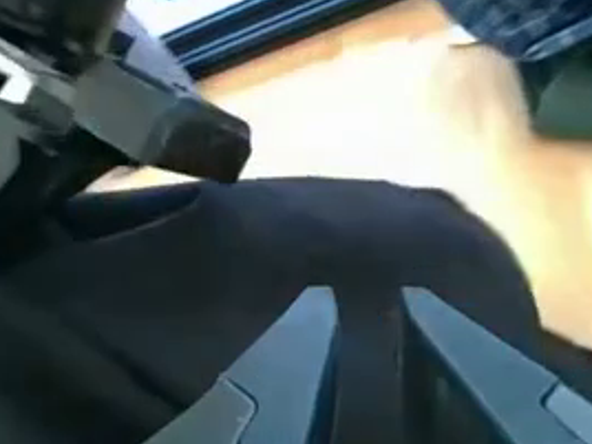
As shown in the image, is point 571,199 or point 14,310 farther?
point 571,199

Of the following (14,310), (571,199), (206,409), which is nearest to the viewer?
(206,409)

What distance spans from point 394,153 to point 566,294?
155mm

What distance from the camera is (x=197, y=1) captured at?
0.71 m

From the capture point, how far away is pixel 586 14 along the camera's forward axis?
370 millimetres

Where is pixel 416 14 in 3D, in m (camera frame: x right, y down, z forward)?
(0.091, -0.158, 0.542)

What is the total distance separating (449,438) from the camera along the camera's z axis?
0.08m

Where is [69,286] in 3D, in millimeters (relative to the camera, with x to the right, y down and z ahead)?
(-74, 21, 231)

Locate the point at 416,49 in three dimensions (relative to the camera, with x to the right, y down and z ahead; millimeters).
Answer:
(87, -125, 515)

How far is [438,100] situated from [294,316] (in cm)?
40.2

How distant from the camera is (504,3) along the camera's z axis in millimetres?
395

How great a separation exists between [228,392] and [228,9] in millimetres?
623

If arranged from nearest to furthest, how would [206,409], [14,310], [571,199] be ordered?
[206,409] < [14,310] < [571,199]

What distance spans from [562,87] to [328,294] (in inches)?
13.29

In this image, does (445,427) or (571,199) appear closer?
(445,427)

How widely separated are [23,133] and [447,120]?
0.30m

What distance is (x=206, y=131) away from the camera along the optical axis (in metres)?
0.20

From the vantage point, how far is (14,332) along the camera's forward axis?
0.704 ft

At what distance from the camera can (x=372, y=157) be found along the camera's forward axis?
46.9cm

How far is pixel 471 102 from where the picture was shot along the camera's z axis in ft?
1.50

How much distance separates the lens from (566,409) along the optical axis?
0.225 ft
